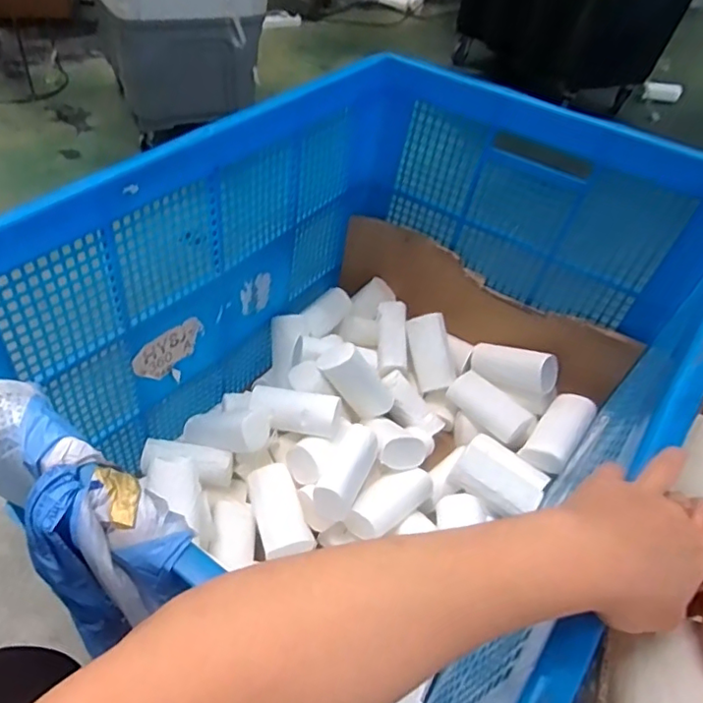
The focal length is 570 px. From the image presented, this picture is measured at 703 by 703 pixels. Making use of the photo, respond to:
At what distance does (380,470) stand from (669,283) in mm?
455

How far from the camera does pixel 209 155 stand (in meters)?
0.673

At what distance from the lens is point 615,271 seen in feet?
2.877

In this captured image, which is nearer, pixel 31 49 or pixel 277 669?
pixel 277 669

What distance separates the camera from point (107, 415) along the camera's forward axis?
27.83 inches

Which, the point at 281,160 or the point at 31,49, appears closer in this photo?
the point at 281,160

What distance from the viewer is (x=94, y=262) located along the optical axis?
58.5 centimetres

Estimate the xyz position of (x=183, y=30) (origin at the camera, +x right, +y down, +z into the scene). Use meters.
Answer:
(-0.432, -0.794, 1.476)

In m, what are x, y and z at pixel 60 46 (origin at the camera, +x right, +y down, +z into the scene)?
(-1.090, -1.121, 2.112)

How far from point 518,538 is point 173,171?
53.5 centimetres

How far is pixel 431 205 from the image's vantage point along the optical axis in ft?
3.260

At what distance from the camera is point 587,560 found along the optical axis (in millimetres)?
280

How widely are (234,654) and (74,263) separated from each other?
0.472 meters

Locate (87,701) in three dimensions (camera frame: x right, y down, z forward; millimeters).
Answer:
(-100, 133, 192)

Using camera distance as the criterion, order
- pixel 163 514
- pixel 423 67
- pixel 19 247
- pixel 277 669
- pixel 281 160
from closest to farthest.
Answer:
pixel 277 669
pixel 163 514
pixel 19 247
pixel 281 160
pixel 423 67

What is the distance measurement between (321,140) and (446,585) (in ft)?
2.430

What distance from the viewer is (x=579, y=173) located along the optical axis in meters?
0.848

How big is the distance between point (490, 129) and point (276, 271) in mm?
365

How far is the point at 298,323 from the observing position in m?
0.947

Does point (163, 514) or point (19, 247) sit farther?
point (19, 247)

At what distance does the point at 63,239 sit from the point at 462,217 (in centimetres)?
63.2

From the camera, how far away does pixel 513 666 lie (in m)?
0.292

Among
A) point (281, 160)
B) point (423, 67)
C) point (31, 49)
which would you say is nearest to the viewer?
point (281, 160)
